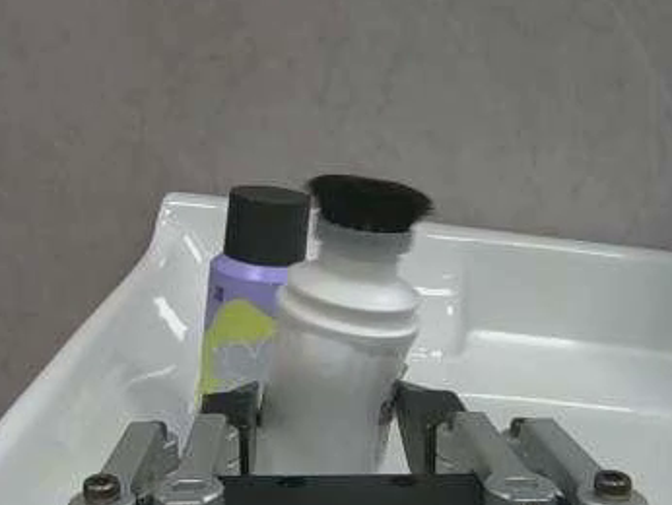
Question: Camera distance of the purple bottle at 245,296? Give it in inches. Answer in JSON.
Answer: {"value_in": 11.8}

Question: Tell me which of the spot at pixel 18,482 and the spot at pixel 193,105 sits nearer to the lens. Answer in JSON.
Answer: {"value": "spot at pixel 18,482"}

Question: Find the distance between the purple bottle at 245,296 and the spot at pixel 641,185. Give it in inches. Answer in JSON.
Answer: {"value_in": 14.2}

Question: Distance, the spot at pixel 618,245 to the spot at pixel 193,105? Give it in inches. Answer in JSON.
Answer: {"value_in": 12.6}

Question: Depth estimate for the spot at pixel 641,185, please. Give it in inches. Answer in JSON.
Answer: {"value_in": 21.7}

